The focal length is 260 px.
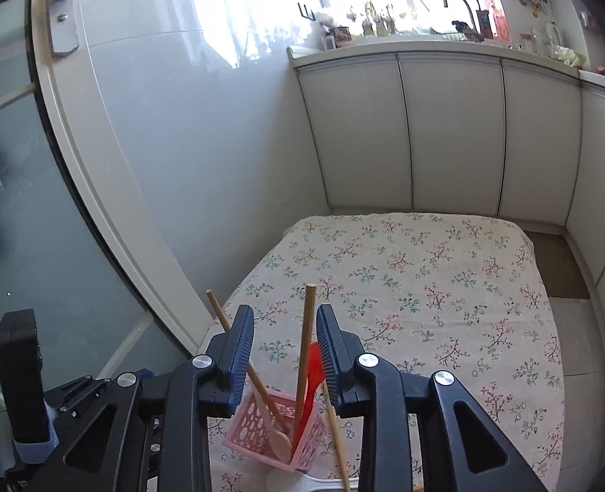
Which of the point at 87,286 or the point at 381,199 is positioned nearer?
the point at 87,286

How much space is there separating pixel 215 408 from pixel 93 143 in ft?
1.06

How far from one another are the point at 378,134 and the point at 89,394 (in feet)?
3.53

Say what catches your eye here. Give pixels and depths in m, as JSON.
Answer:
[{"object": "holder", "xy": [271, 428], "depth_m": 0.236}, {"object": "red spatula", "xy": [313, 370], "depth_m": 0.206}, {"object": "wooden stick", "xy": [306, 341], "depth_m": 0.199}]

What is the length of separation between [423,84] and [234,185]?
2.464ft

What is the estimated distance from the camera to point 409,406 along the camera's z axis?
0.06m

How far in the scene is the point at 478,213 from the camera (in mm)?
907

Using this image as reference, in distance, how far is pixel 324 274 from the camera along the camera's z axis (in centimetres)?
50.9

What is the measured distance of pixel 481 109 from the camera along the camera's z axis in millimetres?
661

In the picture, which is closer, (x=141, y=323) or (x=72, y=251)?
(x=72, y=251)

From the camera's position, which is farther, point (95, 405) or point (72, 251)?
point (72, 251)

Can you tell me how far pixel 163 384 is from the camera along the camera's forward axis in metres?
0.06

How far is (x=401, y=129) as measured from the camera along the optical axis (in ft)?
2.81

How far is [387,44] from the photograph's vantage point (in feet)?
2.16

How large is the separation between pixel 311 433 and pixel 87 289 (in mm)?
322

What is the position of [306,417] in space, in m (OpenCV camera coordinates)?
(0.007, 0.171, 0.214)

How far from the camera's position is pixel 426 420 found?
0.194ft

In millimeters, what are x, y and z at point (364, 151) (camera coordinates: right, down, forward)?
(260, -388, 981)
